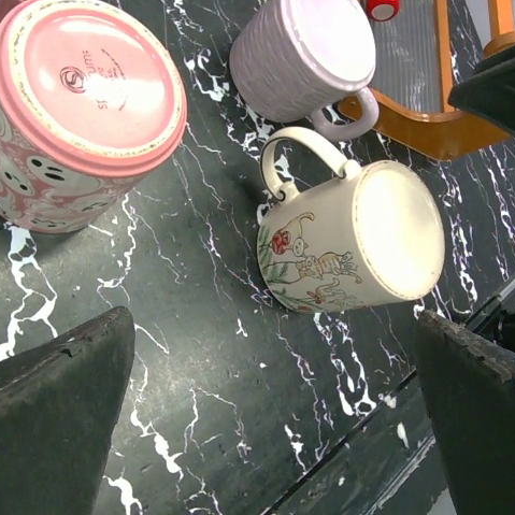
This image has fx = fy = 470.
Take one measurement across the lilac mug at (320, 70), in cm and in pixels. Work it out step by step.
Physical size ≈ 12.0 cm
Endpoints: (230, 70), (374, 70)
Apparent size = 374 - 230 = 144 px
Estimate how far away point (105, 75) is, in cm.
20.8
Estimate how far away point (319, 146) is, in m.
0.323
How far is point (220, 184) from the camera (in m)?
0.373
